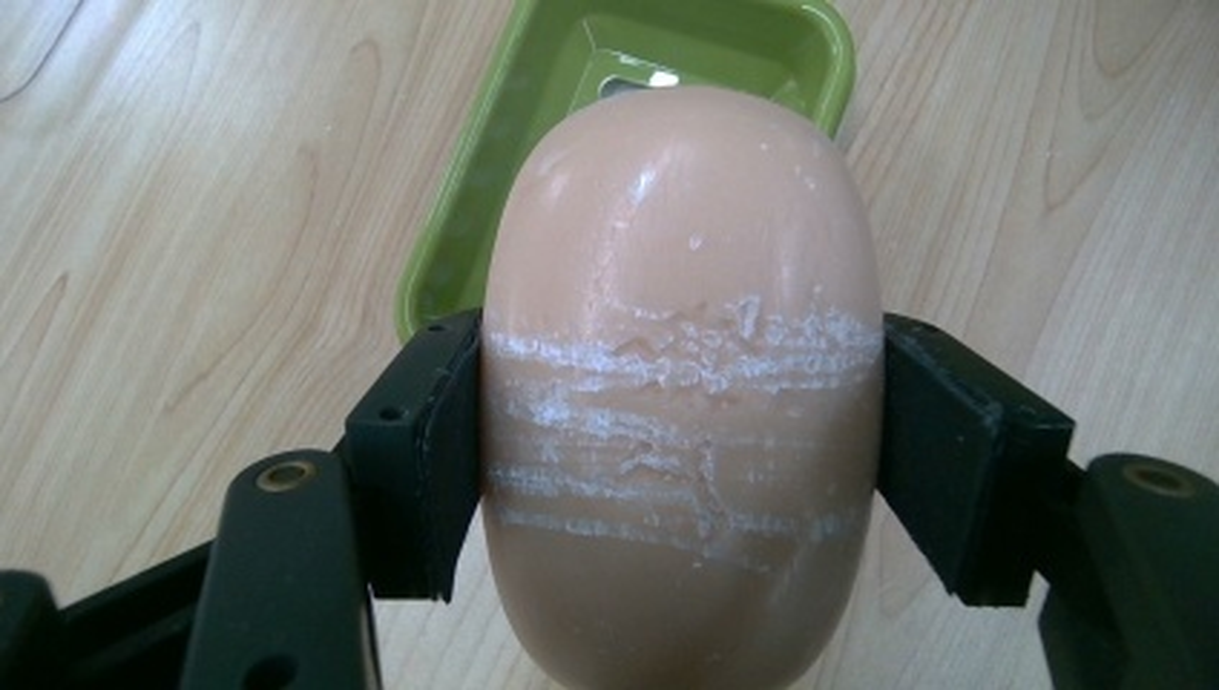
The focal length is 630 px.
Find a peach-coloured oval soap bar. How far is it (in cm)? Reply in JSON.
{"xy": [682, 340], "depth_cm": 7.3}
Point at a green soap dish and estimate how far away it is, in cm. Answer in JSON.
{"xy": [585, 50], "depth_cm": 18.7}
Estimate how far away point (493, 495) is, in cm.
8.1
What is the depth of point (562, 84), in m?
0.186
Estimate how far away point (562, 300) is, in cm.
7.5
